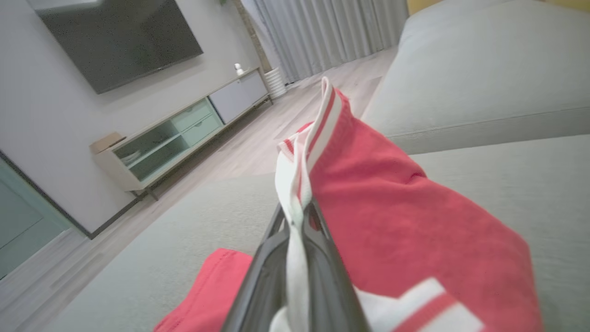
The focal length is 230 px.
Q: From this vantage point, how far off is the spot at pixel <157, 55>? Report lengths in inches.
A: 79.8
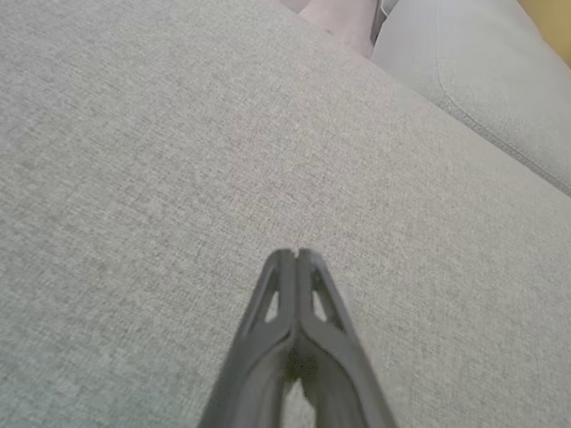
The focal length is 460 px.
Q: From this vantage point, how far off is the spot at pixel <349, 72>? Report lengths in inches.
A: 13.2
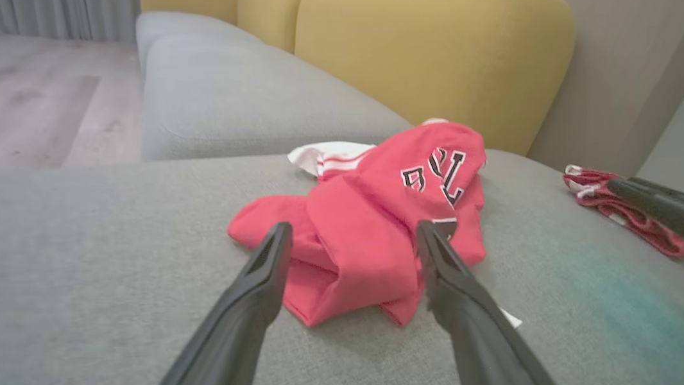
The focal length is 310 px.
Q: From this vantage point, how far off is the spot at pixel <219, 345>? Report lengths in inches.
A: 2.5
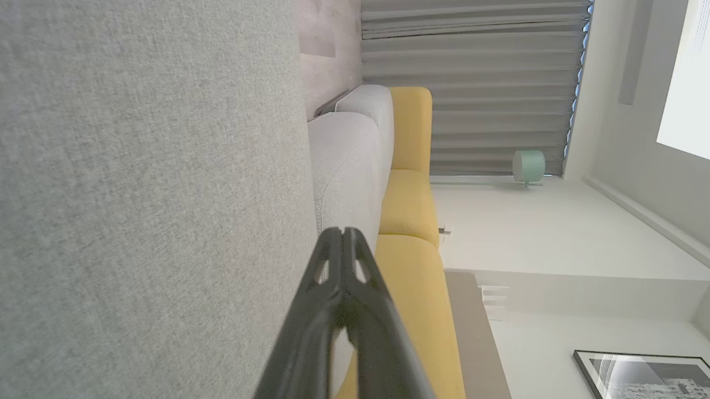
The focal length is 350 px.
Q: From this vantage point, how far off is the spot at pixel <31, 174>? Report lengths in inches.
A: 3.8
